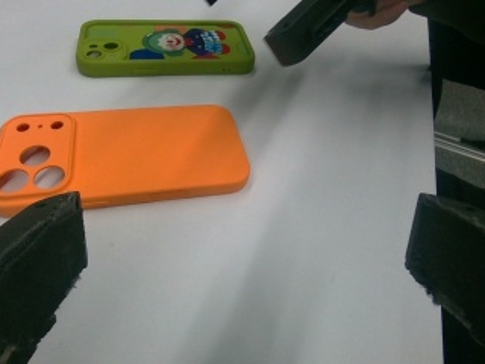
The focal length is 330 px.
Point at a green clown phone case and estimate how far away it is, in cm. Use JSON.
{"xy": [126, 47], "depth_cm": 27.6}
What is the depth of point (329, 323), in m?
0.157
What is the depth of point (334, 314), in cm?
16.0
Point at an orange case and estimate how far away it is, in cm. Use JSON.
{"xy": [135, 155], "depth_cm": 20.0}
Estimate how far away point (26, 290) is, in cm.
6.6
